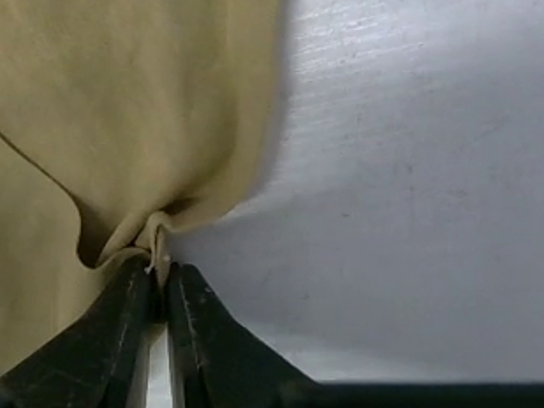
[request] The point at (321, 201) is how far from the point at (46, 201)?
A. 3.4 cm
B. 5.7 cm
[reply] B.
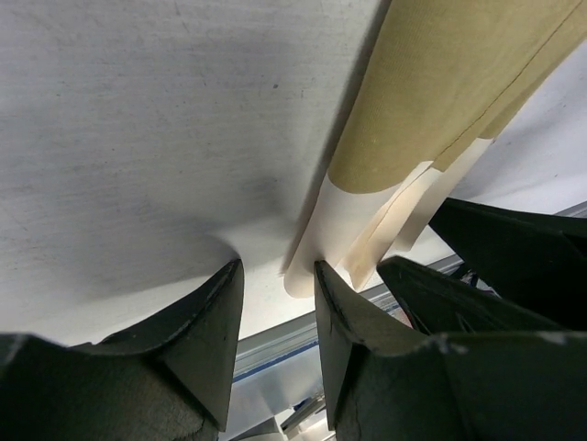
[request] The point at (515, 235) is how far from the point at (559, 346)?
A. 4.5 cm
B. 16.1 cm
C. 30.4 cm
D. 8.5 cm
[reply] B.
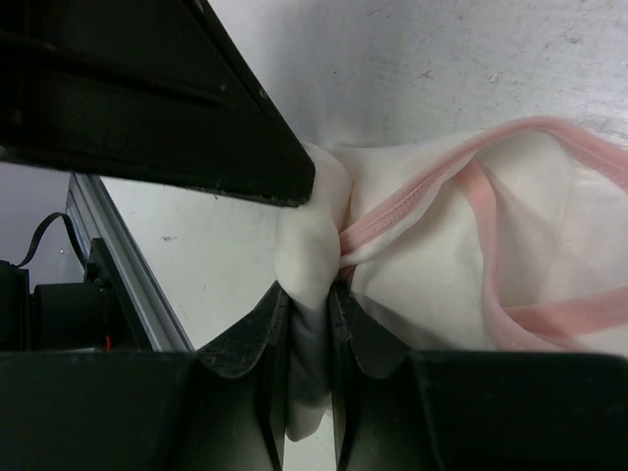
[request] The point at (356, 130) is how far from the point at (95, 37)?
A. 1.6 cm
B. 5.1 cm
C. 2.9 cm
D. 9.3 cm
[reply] D.
